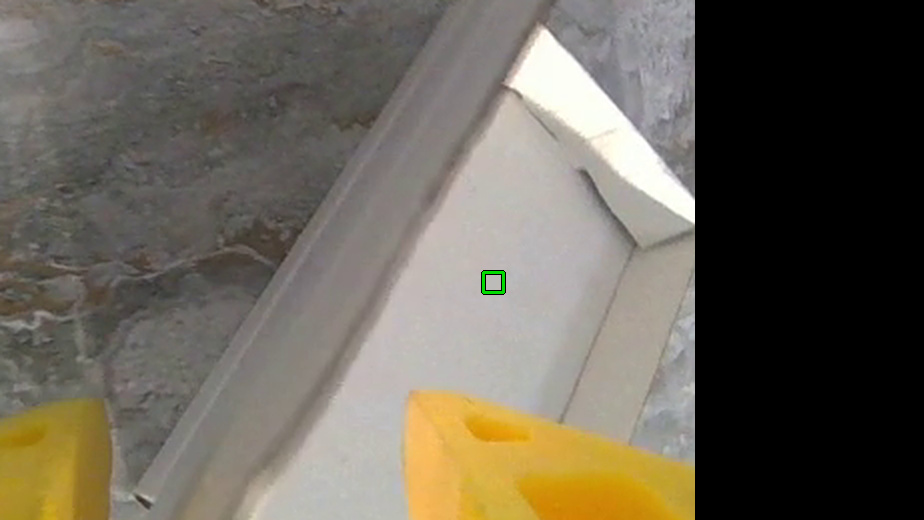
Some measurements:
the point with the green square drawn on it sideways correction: right: 8.7 cm
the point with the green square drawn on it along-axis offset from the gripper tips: 16.4 cm
